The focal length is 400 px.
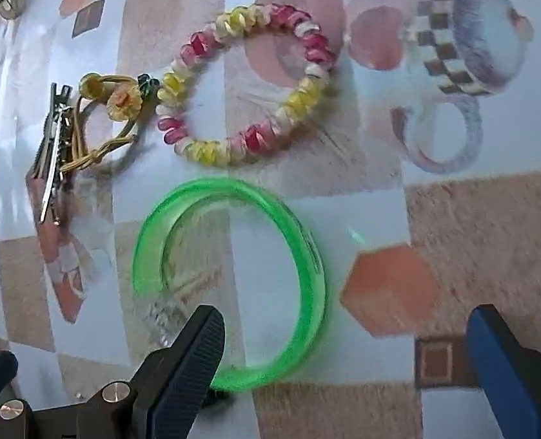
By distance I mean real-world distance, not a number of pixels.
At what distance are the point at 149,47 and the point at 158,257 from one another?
9.8cm

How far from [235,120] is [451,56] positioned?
0.08 metres

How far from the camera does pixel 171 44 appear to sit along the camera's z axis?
166 millimetres

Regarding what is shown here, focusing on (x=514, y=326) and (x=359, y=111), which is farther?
(x=359, y=111)

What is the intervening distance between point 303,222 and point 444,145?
0.06m

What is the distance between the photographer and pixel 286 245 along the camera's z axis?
140 millimetres

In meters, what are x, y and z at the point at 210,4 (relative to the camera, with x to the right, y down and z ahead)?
(-0.031, -0.095, 0.159)

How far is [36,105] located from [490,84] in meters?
0.24

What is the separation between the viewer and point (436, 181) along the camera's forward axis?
12.0cm

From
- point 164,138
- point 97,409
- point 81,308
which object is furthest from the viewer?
point 81,308

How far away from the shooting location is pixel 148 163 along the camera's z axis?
167mm

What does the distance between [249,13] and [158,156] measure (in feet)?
0.23

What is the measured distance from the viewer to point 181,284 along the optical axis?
0.521 ft

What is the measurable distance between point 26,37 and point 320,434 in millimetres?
304

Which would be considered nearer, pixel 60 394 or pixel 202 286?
pixel 202 286

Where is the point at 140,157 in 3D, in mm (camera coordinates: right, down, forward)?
(-58, -27, 169)

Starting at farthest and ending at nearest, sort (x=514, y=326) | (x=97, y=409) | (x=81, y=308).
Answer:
(x=81, y=308) → (x=514, y=326) → (x=97, y=409)

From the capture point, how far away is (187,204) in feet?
0.51

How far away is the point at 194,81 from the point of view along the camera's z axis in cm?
15.9

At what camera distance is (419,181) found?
0.400ft

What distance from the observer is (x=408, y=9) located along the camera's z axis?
0.405 feet

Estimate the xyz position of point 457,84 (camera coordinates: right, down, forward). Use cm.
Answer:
(6.1, -4.6, 11.7)

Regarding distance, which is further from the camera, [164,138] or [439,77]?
[164,138]
